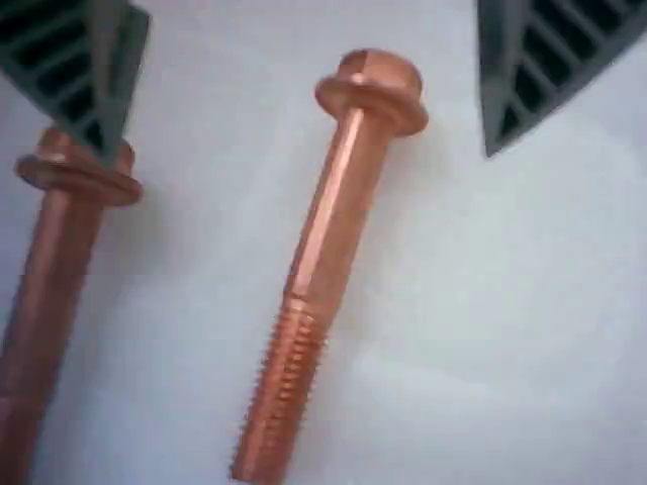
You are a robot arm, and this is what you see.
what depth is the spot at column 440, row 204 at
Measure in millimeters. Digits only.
187
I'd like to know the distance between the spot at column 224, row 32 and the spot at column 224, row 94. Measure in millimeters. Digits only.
22
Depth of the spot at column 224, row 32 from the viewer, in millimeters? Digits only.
172
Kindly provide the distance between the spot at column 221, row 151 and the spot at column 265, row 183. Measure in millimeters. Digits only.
21
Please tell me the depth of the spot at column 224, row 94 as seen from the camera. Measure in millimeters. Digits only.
178
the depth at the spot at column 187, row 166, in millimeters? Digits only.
184
